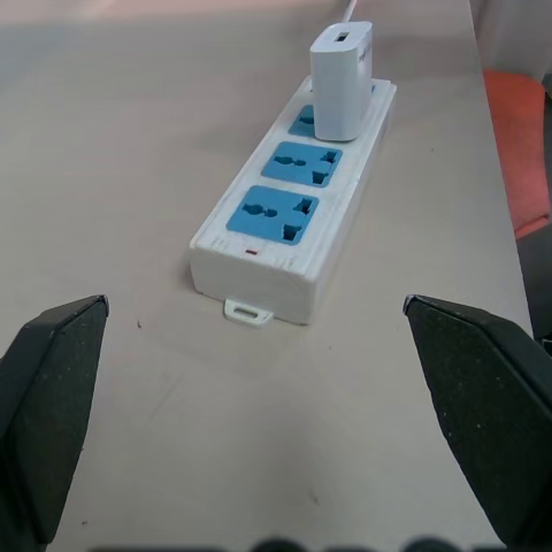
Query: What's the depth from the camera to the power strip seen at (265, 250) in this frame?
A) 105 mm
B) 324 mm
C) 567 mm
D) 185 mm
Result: D
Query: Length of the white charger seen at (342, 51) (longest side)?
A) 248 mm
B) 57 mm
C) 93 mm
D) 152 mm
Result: B
